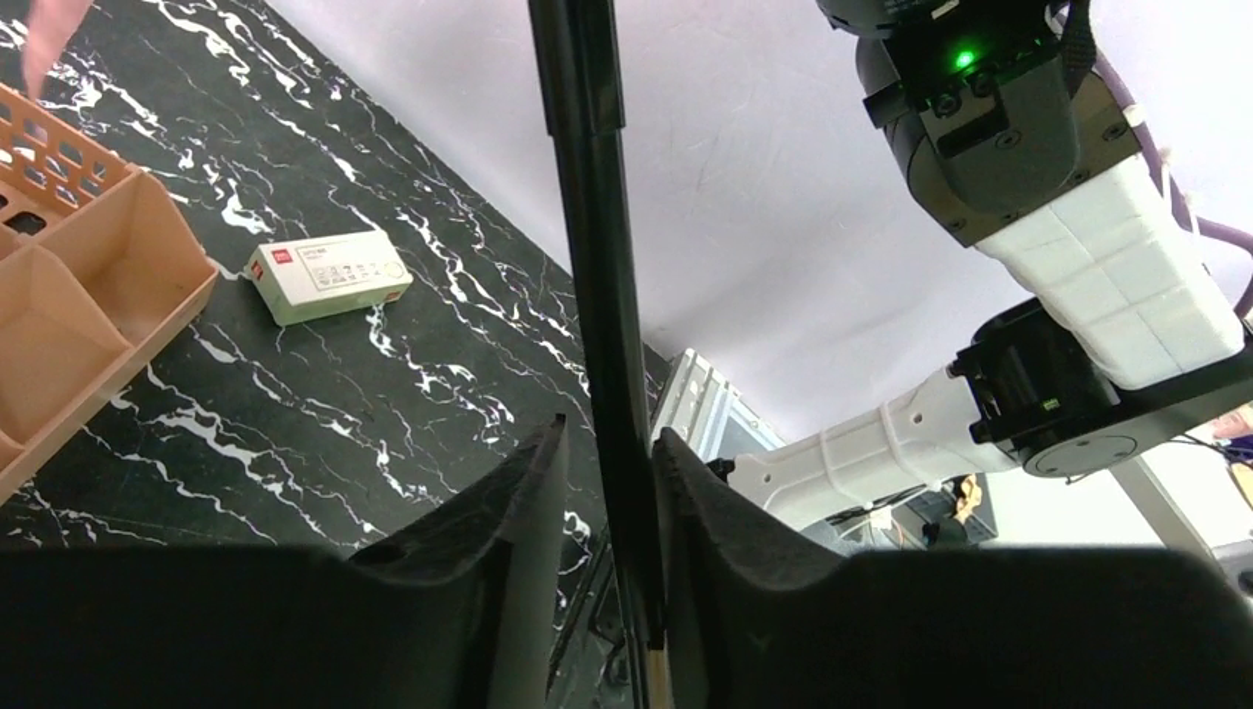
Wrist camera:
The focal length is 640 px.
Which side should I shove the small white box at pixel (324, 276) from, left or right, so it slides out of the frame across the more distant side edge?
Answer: Left
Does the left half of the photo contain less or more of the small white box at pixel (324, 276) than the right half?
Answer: More
